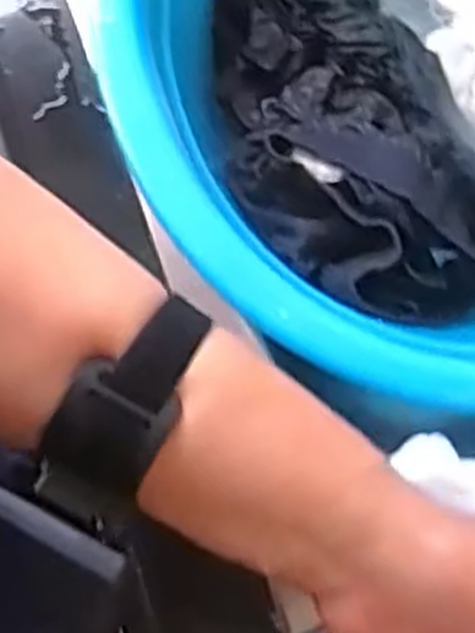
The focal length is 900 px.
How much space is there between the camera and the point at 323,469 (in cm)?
31.7

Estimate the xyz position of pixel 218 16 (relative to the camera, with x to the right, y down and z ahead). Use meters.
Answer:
(-0.015, -0.220, 0.640)

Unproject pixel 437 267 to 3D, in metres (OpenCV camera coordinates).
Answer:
(0.135, -0.033, 0.599)

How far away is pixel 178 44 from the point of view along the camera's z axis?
61.3cm

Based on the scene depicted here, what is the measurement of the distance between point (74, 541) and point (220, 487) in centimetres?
4.9

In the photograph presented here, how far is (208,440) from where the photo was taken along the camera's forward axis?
1.014 ft

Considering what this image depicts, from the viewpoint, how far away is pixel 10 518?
314 millimetres

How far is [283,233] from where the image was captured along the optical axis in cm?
56.7

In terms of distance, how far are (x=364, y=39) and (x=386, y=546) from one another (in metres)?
0.407

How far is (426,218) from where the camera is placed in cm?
55.6

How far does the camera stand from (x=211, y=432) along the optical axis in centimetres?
30.9

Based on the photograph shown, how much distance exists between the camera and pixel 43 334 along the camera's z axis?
299 millimetres

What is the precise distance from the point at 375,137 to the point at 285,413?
304mm

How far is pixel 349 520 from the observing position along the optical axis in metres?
0.315

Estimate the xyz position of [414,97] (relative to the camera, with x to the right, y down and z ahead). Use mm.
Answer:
(126, -155, 617)
